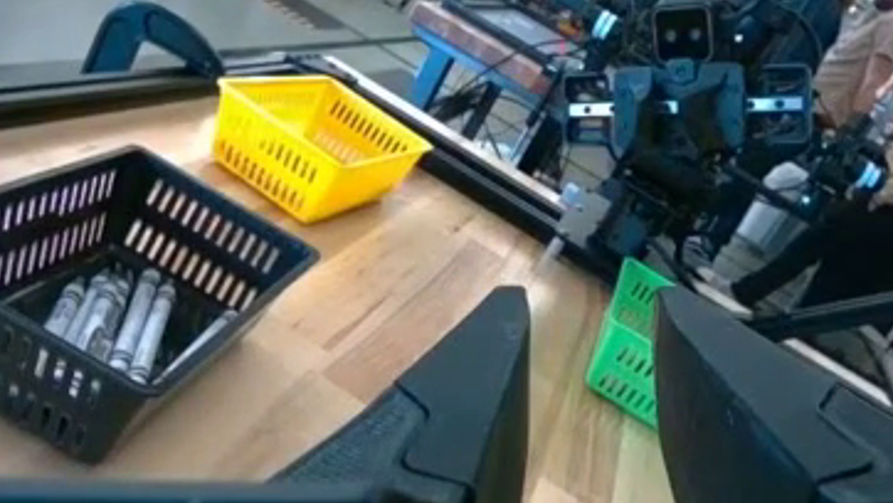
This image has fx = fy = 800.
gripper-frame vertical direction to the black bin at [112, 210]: down
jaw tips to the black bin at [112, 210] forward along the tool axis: 27.3 cm
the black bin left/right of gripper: left
